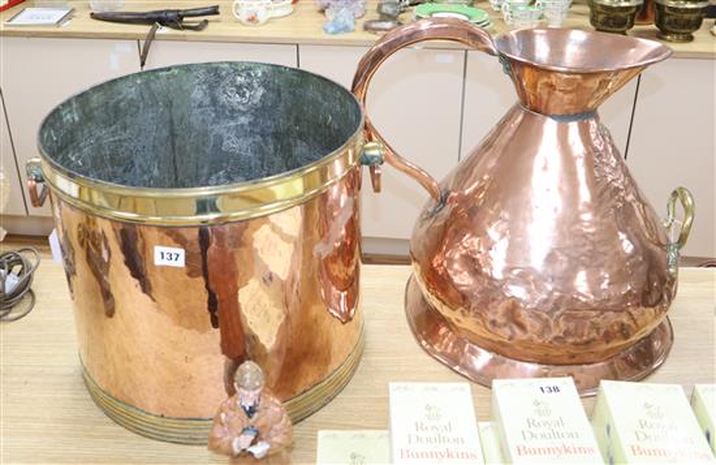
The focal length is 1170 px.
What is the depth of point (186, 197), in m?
1.193
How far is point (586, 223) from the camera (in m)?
1.362
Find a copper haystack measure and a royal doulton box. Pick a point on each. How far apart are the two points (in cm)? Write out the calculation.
Copper haystack measure: pixel (540, 222), depth ≈ 136.2 cm
Royal doulton box: pixel (542, 422), depth ≈ 126.1 cm
Difference across the image ≈ 21.7 cm
Depth difference = 136.2 - 126.1 = 10.1 cm
Total distance = √(difference across the image² + depth difference²) = √(21.7² + 10.1²) = 23.9 cm
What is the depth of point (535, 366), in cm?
143.0
